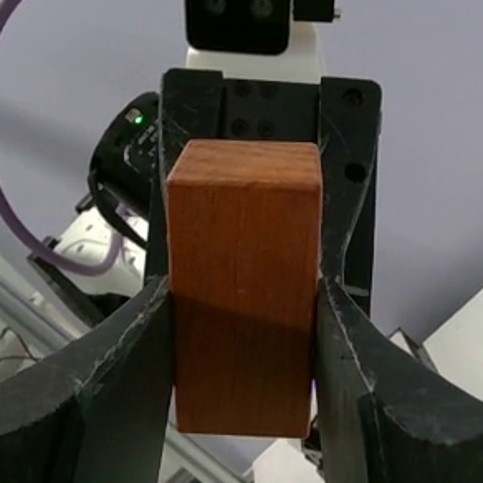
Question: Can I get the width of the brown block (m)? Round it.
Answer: 0.03

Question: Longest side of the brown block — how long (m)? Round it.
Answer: 0.07

